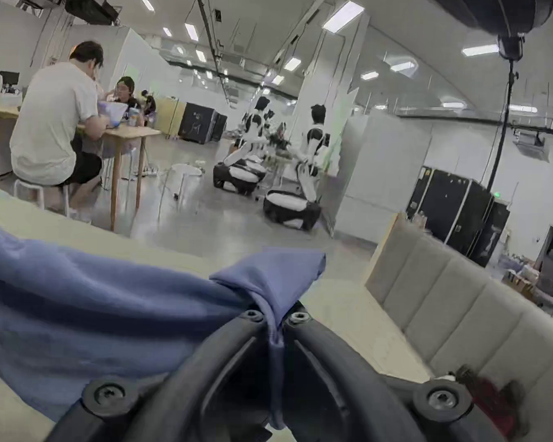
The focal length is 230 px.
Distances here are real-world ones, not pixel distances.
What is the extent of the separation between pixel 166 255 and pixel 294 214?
2.07 metres

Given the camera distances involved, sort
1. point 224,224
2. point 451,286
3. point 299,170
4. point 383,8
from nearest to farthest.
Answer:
point 451,286 → point 224,224 → point 299,170 → point 383,8

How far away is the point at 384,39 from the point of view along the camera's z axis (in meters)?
4.78

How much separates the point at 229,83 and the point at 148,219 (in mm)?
6561

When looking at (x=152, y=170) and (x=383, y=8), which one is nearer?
(x=152, y=170)

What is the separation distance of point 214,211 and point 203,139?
16.734 feet

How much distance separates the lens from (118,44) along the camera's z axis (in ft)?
13.20

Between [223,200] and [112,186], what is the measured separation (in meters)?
1.71

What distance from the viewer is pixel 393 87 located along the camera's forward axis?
6.44 meters

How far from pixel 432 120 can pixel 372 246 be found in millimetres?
6469

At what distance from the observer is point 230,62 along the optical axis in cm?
671.9

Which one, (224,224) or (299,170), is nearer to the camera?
(224,224)

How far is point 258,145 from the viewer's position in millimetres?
3400

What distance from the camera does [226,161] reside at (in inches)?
135.21

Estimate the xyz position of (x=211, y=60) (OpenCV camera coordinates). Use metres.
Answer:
(-2.238, -5.366, 6.431)

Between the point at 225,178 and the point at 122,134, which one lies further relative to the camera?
the point at 225,178

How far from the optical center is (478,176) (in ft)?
14.95

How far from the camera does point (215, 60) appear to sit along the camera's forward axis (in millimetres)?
6330

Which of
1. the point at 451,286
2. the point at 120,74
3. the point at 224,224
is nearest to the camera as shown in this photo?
the point at 451,286

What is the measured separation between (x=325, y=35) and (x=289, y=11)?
1506 mm

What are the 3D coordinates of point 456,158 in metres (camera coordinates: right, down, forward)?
(5.289, -1.730, 5.357)

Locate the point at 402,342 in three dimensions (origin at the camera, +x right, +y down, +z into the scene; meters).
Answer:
(0.428, 0.430, 0.666)

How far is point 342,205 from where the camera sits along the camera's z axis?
2.92m
